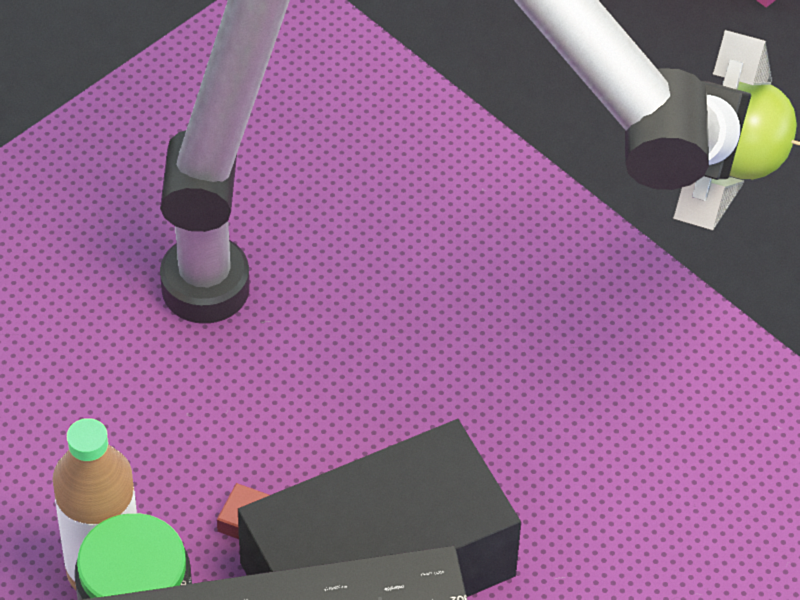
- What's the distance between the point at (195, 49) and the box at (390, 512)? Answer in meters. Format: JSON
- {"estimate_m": 0.60}
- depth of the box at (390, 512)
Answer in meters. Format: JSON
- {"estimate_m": 2.23}
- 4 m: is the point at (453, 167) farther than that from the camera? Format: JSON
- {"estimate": false}
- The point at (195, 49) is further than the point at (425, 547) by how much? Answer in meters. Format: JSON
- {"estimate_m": 0.42}
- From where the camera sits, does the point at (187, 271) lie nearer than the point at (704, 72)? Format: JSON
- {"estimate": true}
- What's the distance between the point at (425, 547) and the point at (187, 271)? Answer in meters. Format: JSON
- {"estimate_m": 0.36}
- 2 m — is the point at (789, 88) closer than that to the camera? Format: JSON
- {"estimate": false}
